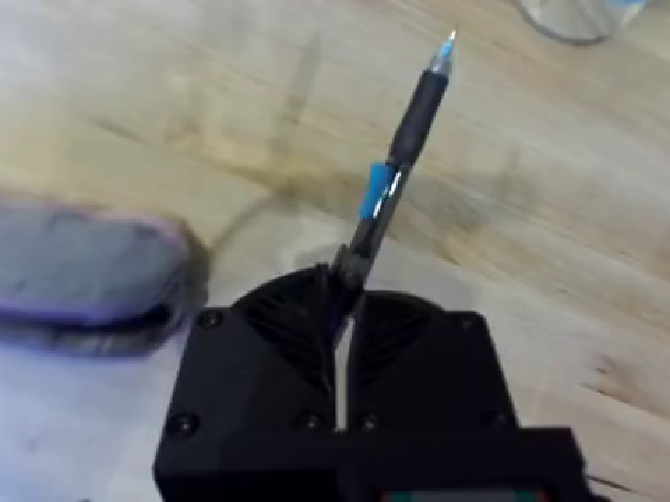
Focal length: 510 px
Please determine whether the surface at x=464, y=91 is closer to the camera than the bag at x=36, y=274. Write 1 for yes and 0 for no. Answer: 0
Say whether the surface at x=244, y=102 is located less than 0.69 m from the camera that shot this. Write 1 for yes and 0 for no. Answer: 1
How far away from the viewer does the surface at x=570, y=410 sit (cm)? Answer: 36.0 cm
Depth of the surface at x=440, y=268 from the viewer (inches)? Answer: 13.5 in
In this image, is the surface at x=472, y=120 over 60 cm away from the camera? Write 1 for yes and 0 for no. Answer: 0
